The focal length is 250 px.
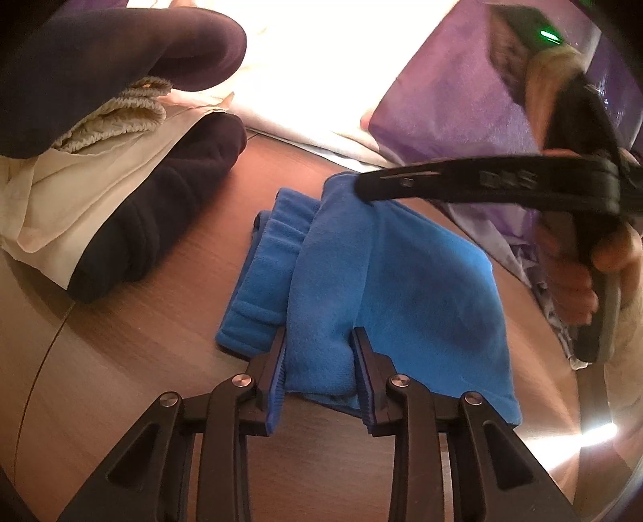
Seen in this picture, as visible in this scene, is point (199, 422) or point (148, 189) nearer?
point (199, 422)

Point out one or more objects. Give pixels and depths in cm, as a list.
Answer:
- wooden floor [141,341]: 11.7 cm
- blue pants [386,273]: 14.5 cm

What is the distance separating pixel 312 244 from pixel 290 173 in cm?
17.9

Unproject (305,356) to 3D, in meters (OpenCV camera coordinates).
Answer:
(-0.005, 0.034, 0.091)

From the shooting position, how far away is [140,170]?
107mm

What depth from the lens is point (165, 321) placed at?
13.1cm

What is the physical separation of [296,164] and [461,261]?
22.2cm

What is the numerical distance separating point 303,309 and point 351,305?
0.023 metres

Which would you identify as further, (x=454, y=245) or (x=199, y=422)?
(x=454, y=245)

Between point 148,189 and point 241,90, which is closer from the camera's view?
point 148,189

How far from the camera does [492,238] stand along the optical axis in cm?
36.4

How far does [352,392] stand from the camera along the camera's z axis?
0.089m

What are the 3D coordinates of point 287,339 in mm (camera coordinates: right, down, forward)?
(-13, 29, 98)

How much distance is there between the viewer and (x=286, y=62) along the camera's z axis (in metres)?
0.247

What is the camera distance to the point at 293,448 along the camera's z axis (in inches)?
4.62

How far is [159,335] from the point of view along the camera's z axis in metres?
0.124

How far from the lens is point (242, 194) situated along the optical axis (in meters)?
0.221

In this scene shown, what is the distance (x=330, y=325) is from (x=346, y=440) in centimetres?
9.4
